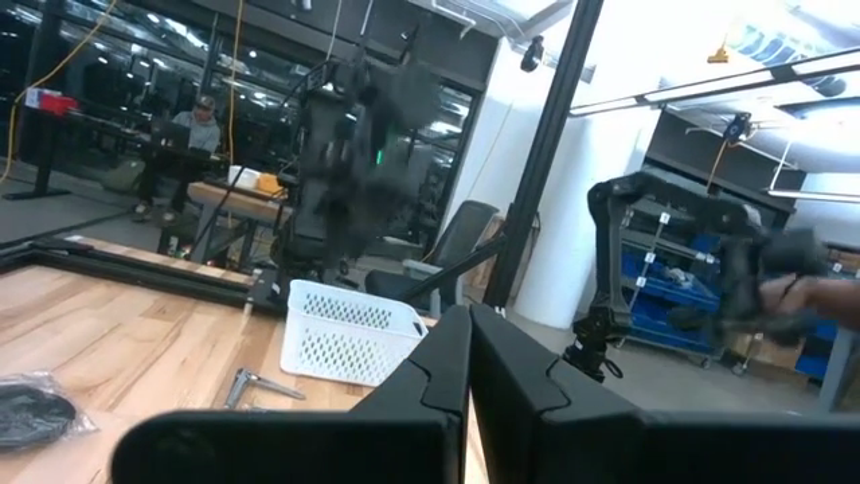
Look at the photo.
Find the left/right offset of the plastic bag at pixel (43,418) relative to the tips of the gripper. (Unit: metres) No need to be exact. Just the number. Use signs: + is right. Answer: -0.33
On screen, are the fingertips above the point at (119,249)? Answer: no
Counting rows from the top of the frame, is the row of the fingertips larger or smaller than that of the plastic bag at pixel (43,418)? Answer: smaller
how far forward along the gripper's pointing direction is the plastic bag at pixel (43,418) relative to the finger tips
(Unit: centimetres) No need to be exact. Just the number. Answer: 19
